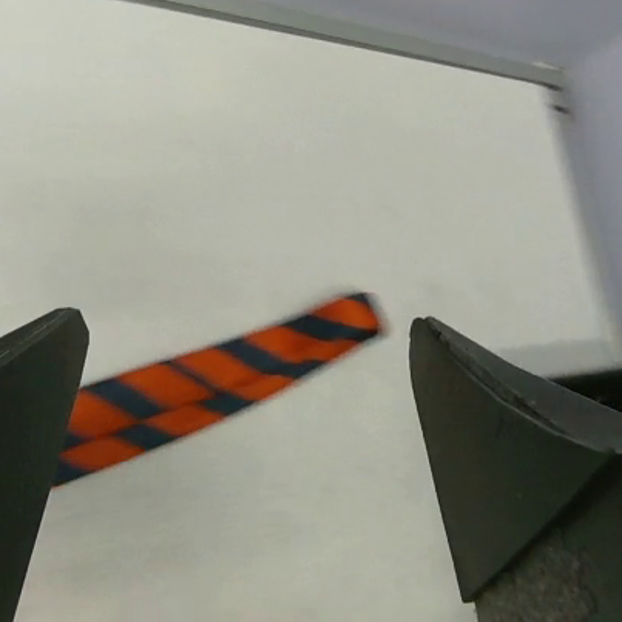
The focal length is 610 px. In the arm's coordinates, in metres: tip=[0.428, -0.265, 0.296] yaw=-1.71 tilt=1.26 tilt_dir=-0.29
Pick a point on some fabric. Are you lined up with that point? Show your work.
Fabric: at (139, 409)
Where the gripper would land, going straight down: (71, 413)
Offset right in the picture: about 0.043 m
Offset up in the picture: about 0.004 m
Picture right, in the arm's axes = (cos(yaw), sin(yaw)) = (cos(-1.71), sin(-1.71)) = (-0.139, -0.990)
Picture up, in the arm's axes = (-sin(yaw), cos(yaw)) = (0.990, -0.139)
Move = offset right * picture right + offset up * picture up = 0.043 * (-0.139, -0.990) + 0.004 * (0.990, -0.139) = (-0.002, -0.043) m
Target = tip + move = (0.428, -0.265) + (-0.002, -0.043) = (0.426, -0.308) m
Length of the move = sqrt((-0.002)^2 + (-0.043)^2) = 0.043 m
Lined up (within 0.02 m)? 0.043 >= 0.02, so no
